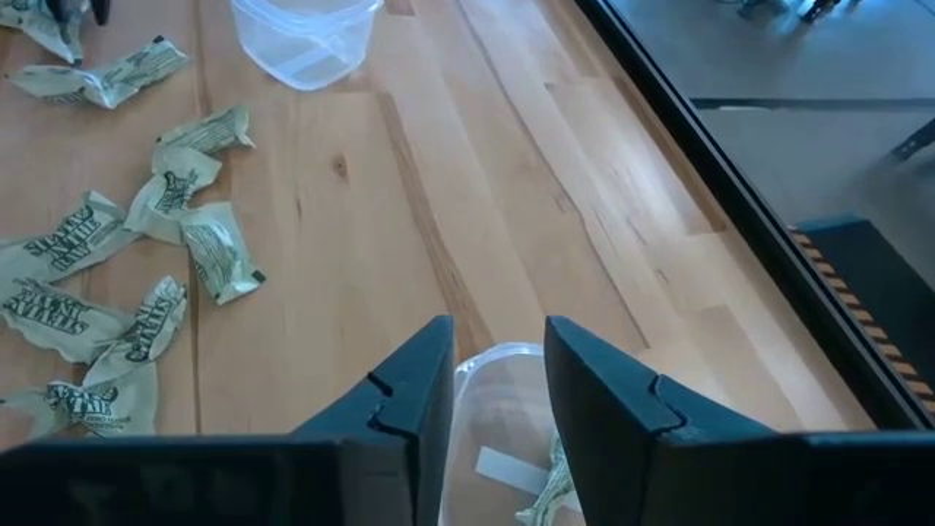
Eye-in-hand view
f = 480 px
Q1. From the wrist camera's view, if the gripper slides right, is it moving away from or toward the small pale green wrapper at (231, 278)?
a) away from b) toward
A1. a

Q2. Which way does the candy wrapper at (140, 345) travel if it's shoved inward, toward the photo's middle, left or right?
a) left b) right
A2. b

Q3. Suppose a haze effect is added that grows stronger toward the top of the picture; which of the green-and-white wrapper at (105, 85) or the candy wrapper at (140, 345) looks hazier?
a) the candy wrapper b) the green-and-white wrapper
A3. b

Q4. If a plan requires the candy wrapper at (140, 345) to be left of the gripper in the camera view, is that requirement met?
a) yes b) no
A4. a

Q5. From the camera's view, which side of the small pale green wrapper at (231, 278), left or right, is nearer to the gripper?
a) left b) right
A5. b

